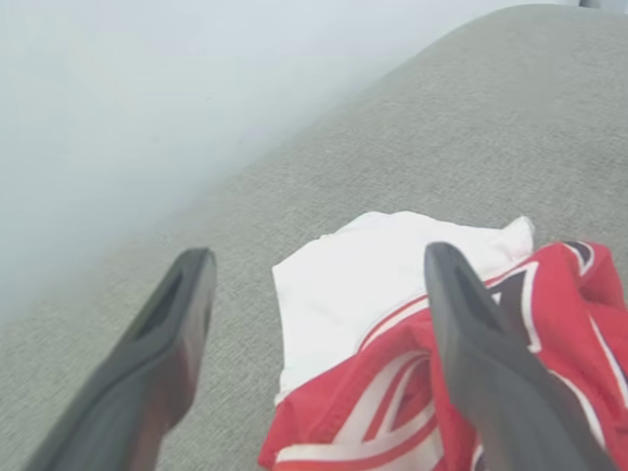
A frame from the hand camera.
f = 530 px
Which is closest to the camera between the spot at x=522, y=109 and the spot at x=342, y=256? -> the spot at x=342, y=256
Which is closest to the camera between the spot at x=256, y=257 and the spot at x=573, y=32? -> the spot at x=256, y=257
Which is closest to the camera between the spot at x=133, y=355 and the spot at x=88, y=2? -> the spot at x=133, y=355
Could you check if the spot at x=21, y=145 is closer to the camera than 0.71 m? Write 1 for yes and 0 for no. -> 1
